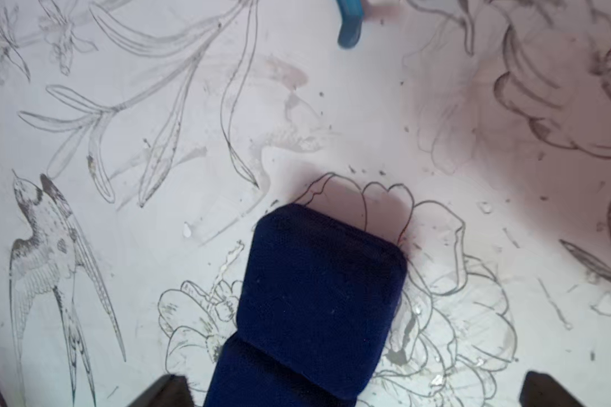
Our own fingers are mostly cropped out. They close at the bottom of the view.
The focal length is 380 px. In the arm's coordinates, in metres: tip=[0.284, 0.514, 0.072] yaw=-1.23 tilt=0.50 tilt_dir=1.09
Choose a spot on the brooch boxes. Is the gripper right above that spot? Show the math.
Brooch boxes: pixel (320, 302)
Going straight down, the gripper lands at: (395, 327)
Gap right in the picture ≈ -0.026 m
Gap up in the picture ≈ 0.007 m
Picture right, in the arm's axes = (cos(yaw), sin(yaw)) = (cos(-1.23), sin(-1.23)) = (0.334, -0.942)
Picture up, in the arm's axes = (-sin(yaw), cos(yaw)) = (0.942, 0.334)
Move = gap right × picture right + gap up × picture up = -0.026 × (0.334, -0.942) + 0.007 × (0.942, 0.334) = (-0.002, 0.027) m
New position = tip + move = (0.284, 0.514) + (-0.002, 0.027) = (0.282, 0.541) m
Length of the move = √((-0.002)² + 0.027²) = 0.027 m
Lined up (within 0.02 m)? 0.027 ≥ 0.02, so no
